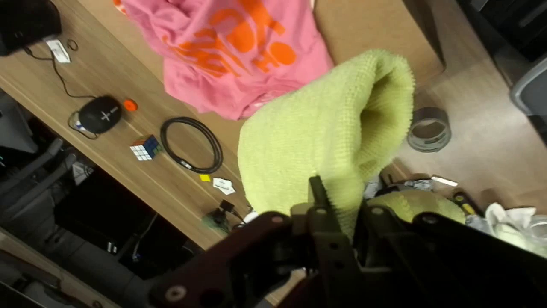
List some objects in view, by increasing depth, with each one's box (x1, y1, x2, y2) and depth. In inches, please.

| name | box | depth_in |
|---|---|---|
| pink shirt | [122, 0, 332, 120] | 16.2 |
| gray tape roll | [407, 107, 451, 152] | 27.8 |
| black electronic device | [0, 0, 62, 56] | 30.1 |
| white paper scrap | [46, 39, 71, 63] | 36.0 |
| black computer mouse | [78, 96, 121, 134] | 36.0 |
| orange bottle cap | [124, 99, 138, 112] | 37.7 |
| coiled black cable | [160, 117, 223, 174] | 38.1 |
| rubik's cube | [130, 135, 162, 161] | 39.1 |
| white paper scrap | [213, 178, 235, 195] | 42.1 |
| black electronic device | [54, 168, 154, 255] | 90.4 |

